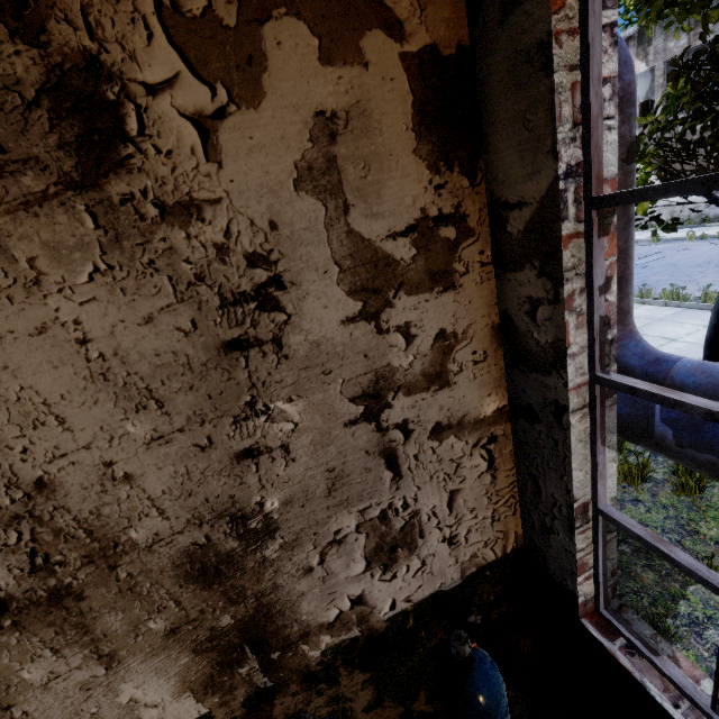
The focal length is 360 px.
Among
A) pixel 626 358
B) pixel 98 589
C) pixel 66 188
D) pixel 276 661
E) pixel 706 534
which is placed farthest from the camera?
pixel 626 358

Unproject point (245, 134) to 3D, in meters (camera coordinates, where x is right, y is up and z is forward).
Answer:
(-0.44, 0.87, 1.39)

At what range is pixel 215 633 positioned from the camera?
189 centimetres

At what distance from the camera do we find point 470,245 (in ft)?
5.98

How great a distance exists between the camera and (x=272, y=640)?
2021 mm

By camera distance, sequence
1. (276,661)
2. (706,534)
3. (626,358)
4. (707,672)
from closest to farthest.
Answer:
(276,661)
(707,672)
(706,534)
(626,358)

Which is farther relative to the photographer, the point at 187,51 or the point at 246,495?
the point at 246,495

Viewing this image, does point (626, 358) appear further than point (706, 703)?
Yes

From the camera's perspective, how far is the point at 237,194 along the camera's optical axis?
1.44 m

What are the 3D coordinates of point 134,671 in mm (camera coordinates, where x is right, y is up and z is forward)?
(-1124, -1556, 1794)

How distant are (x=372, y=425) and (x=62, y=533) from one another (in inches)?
56.6

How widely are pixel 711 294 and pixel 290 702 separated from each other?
38.6ft

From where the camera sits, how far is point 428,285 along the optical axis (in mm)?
1802

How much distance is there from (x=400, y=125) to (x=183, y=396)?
1510 millimetres

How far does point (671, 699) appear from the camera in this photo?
69.6 inches

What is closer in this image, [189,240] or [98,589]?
[189,240]

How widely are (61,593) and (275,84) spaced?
7.64 ft

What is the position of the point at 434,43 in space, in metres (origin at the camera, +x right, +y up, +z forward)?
(0.32, 1.35, 1.54)

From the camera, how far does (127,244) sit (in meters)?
1.36

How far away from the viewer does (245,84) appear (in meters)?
1.36

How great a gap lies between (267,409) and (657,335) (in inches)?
373

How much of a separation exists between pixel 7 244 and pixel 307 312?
108cm

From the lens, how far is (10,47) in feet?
3.73
